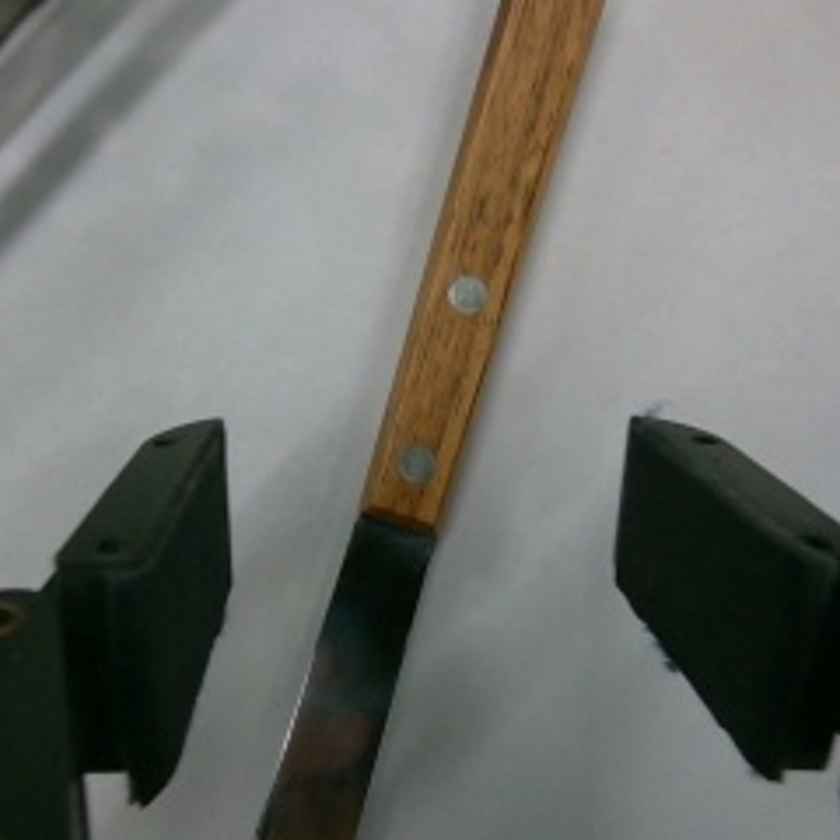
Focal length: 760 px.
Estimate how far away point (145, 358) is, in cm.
12.9
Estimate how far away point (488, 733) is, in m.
0.12
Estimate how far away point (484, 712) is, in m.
0.12
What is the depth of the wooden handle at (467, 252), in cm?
11.8
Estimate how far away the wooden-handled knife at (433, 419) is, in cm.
12.3
